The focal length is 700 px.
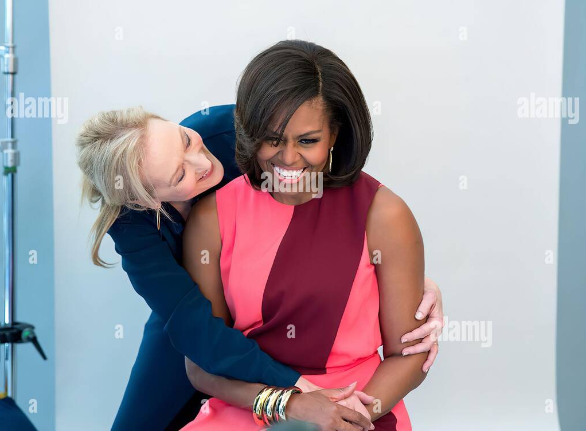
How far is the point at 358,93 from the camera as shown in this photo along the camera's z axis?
5.05 feet

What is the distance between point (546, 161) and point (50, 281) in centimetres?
188

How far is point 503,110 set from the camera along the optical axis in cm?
251

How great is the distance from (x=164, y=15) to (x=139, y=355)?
1.20m

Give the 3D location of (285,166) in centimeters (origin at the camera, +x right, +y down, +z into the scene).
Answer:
(-2, -11, 155)

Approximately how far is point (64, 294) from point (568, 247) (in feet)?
6.18

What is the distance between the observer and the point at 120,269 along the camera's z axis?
2622mm

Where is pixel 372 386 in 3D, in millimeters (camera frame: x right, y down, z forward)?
(185, 395, 1620)

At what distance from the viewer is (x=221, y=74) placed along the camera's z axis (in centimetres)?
247

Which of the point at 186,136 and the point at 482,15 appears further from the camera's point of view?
the point at 482,15

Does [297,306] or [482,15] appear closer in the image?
[297,306]

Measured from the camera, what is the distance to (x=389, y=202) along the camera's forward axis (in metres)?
1.62

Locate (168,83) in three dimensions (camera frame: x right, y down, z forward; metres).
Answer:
(-0.44, -0.47, 2.49)

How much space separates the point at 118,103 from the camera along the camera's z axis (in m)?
2.51

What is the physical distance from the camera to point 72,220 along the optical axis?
8.50ft

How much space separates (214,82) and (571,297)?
1539mm

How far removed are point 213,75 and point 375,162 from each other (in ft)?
2.16

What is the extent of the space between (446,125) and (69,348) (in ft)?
5.36

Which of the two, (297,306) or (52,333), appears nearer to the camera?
(297,306)

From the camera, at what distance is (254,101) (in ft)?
4.83

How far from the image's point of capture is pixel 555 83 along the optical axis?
8.25 feet
